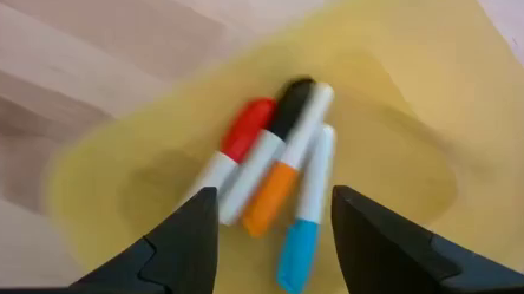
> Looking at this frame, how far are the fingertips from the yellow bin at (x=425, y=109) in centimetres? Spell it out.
fifteen centimetres
